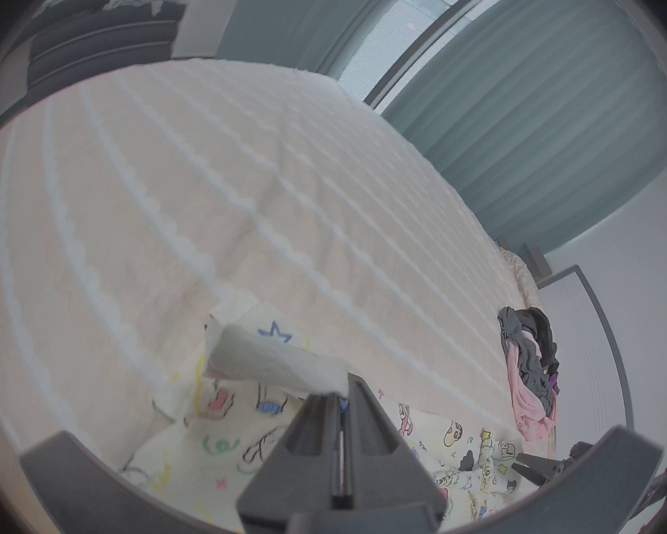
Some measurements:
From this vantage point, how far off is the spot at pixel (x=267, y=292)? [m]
0.171 m
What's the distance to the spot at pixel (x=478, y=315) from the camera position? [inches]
15.5 in
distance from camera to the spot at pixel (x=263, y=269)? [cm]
17.9 cm
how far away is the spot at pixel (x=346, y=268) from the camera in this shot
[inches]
9.3 in
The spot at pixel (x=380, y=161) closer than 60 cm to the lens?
yes
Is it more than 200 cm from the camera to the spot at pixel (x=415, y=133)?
no
